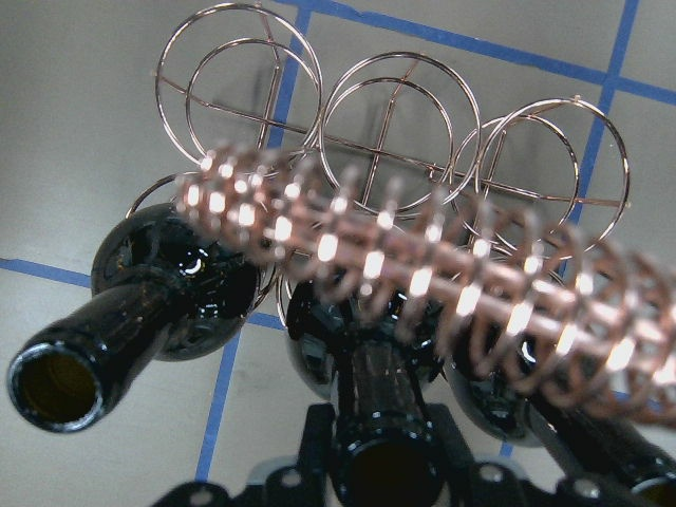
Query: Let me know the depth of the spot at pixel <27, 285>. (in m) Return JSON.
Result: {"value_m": 0.37}
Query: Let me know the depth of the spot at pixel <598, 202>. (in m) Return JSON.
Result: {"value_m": 0.37}
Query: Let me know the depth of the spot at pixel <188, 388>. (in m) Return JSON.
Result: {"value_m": 0.39}
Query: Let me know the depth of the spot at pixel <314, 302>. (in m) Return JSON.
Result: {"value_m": 0.21}
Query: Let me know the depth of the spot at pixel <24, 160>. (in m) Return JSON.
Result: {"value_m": 0.36}
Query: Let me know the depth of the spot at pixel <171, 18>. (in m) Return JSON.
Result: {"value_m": 0.35}
